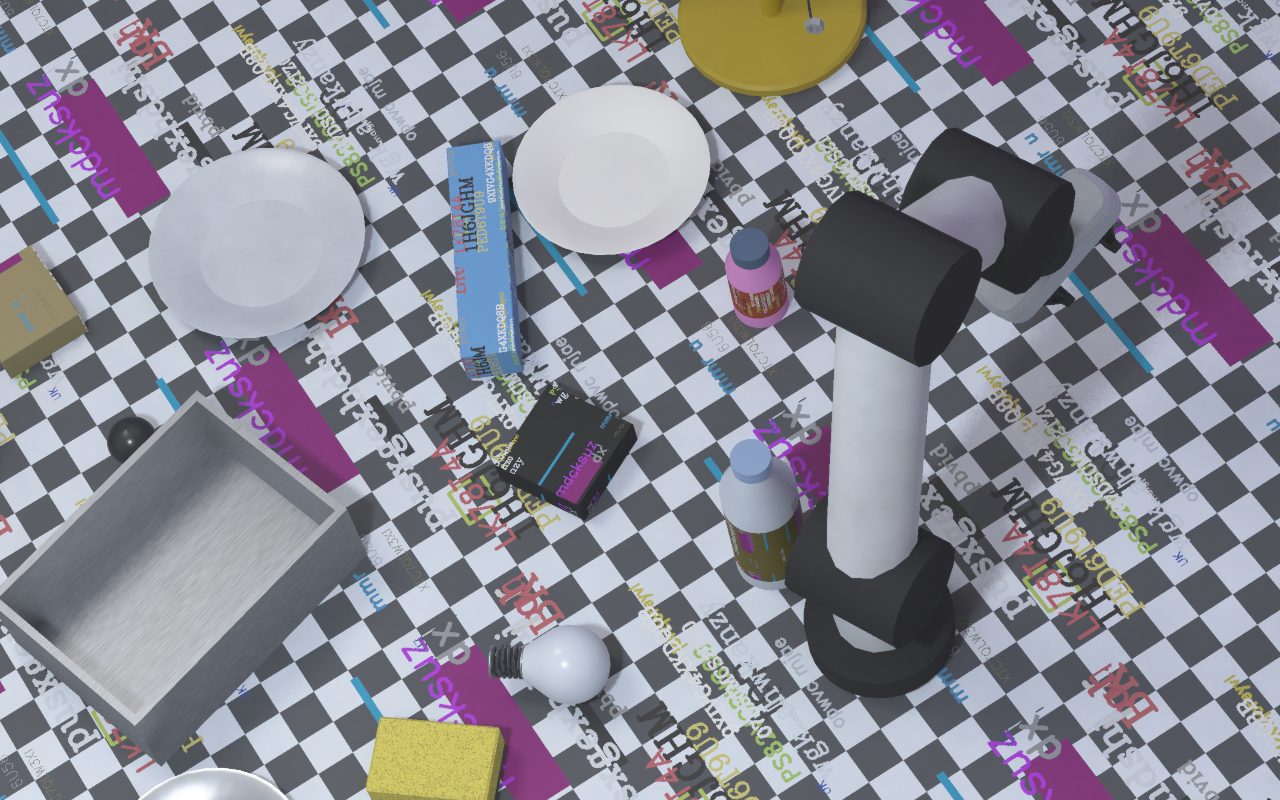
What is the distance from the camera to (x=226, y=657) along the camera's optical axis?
272.3 cm

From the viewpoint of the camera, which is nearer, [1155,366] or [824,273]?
[824,273]

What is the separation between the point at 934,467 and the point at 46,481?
70.2 cm

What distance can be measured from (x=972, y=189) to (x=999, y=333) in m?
0.394

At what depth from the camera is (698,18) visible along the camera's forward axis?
9.790 ft

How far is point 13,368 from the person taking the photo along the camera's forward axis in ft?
9.559

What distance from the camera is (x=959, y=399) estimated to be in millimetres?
2800

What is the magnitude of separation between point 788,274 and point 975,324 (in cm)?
15.6

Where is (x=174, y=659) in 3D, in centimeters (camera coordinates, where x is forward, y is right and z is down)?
(278.0, -35.7, 19.9)

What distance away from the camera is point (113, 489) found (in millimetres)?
2779

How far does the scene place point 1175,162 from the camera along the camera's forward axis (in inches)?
113.18

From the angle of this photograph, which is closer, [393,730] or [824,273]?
[824,273]

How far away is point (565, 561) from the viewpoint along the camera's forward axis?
277.9 centimetres

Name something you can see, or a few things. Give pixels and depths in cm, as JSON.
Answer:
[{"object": "box", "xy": [484, 260], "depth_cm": 287.4}]

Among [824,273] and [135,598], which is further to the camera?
[135,598]

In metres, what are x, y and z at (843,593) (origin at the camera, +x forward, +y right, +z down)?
(2.586, 0.145, 0.138)

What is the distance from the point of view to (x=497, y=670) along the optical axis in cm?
270.5

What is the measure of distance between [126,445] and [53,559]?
0.119 metres
